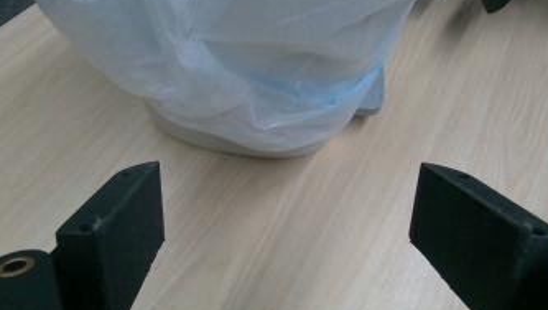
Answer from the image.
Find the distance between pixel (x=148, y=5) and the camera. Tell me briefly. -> 14.3 cm, roughly.
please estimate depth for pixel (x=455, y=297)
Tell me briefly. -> It's roughly 26.0 cm from the lens.
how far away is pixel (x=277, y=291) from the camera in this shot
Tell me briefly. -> About 25.7 cm.
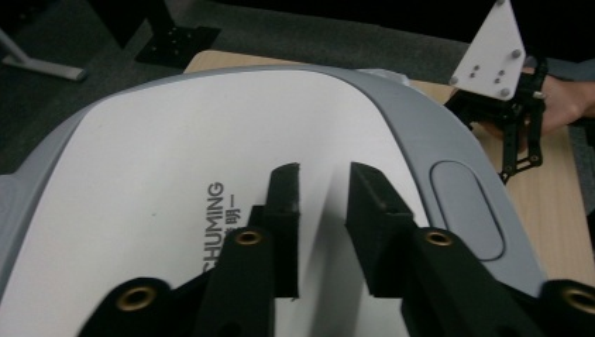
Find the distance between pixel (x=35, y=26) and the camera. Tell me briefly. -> 181.7 cm, roughly.
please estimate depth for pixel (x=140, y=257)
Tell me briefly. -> It's roughly 9.5 cm from the lens.
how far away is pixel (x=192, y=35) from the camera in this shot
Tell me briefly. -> About 164.2 cm.
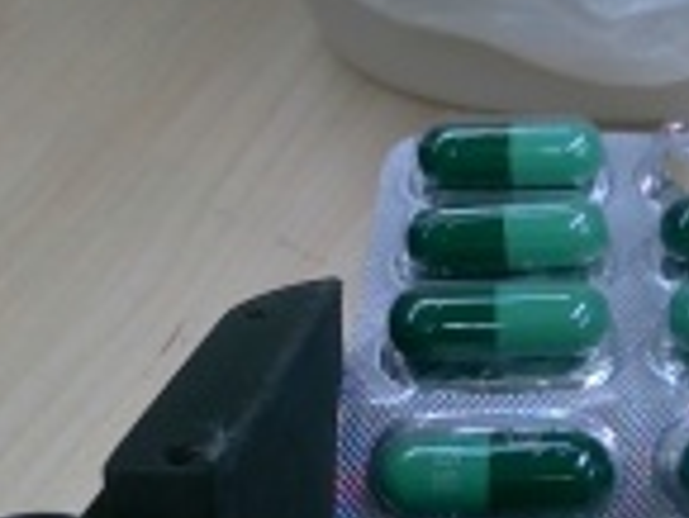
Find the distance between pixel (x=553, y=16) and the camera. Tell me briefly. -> 23.1 cm, roughly.
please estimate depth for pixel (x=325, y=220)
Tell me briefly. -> It's roughly 33.7 cm from the lens.
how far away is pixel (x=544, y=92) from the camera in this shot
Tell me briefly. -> About 31.8 cm.
